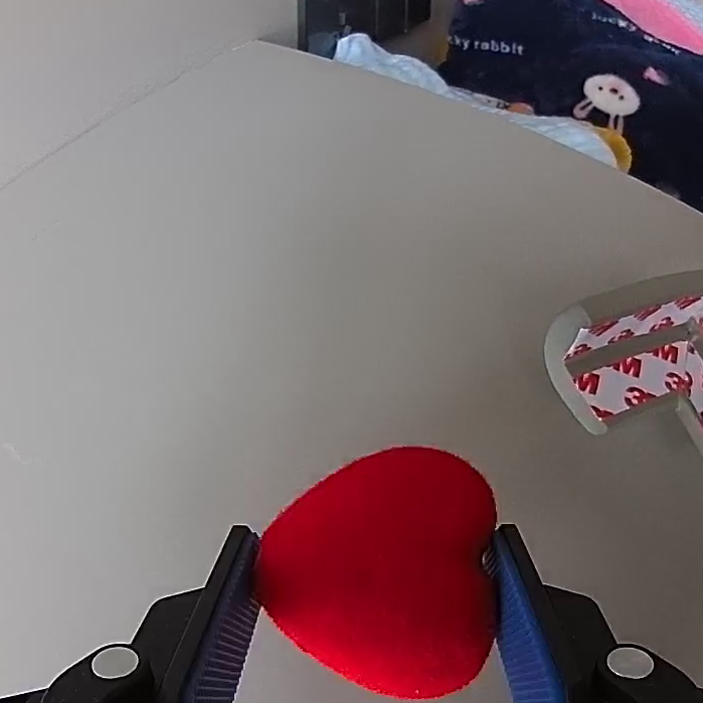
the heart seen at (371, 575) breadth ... 1.6 inches.
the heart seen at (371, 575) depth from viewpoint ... 4.0 inches.
